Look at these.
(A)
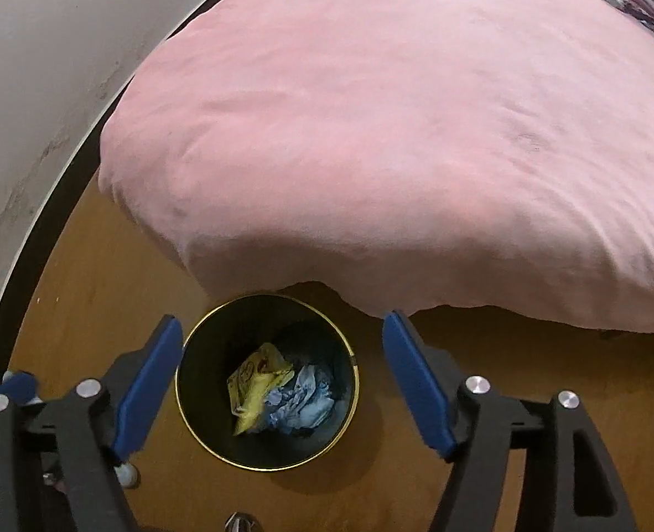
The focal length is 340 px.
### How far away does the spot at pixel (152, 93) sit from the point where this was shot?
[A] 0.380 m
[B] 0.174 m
A

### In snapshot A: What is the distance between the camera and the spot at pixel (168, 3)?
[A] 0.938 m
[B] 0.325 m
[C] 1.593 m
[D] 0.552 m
A

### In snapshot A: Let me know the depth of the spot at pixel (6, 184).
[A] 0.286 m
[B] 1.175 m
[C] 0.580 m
C

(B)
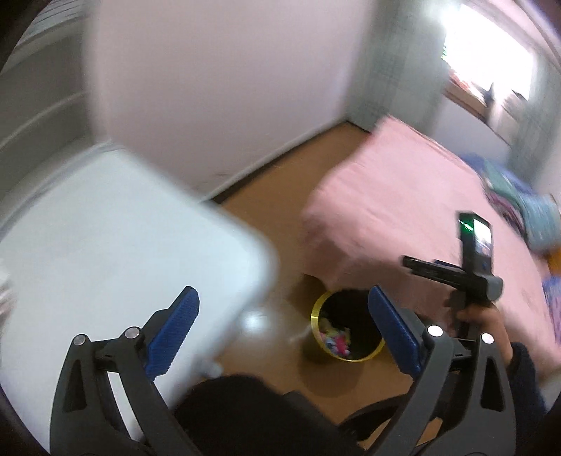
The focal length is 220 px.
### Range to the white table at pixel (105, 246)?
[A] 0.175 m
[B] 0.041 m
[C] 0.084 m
A

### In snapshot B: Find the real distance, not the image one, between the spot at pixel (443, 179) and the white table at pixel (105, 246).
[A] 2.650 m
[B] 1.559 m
B

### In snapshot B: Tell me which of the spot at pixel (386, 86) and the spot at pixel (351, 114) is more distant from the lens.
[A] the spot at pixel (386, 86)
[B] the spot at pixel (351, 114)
B

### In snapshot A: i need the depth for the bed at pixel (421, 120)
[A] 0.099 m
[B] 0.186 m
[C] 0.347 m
C

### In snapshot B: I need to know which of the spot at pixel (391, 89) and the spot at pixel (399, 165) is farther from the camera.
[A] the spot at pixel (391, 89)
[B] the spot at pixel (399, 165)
A

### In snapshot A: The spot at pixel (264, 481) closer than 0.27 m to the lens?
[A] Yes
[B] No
B

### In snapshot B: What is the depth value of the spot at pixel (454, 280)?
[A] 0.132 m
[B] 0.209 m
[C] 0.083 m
B

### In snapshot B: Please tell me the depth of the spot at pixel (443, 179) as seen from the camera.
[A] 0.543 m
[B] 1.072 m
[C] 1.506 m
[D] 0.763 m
B

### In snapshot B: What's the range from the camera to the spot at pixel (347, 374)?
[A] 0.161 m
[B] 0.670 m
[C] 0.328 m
B

